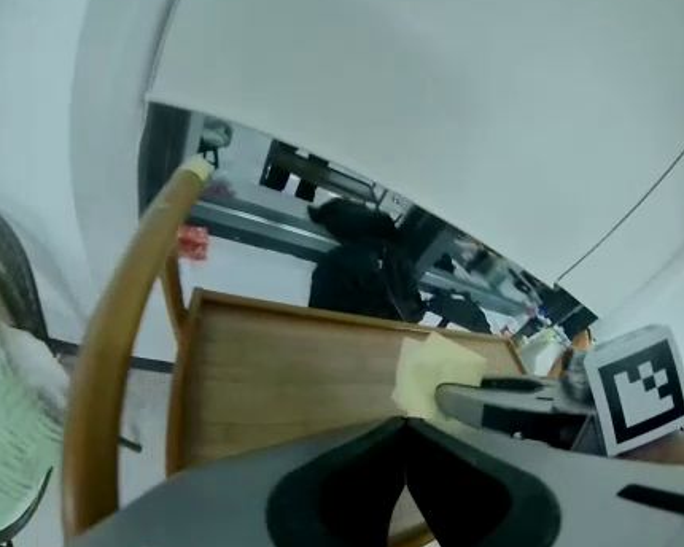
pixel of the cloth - (435, 374)
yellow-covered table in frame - no
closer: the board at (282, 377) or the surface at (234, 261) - the board at (282, 377)
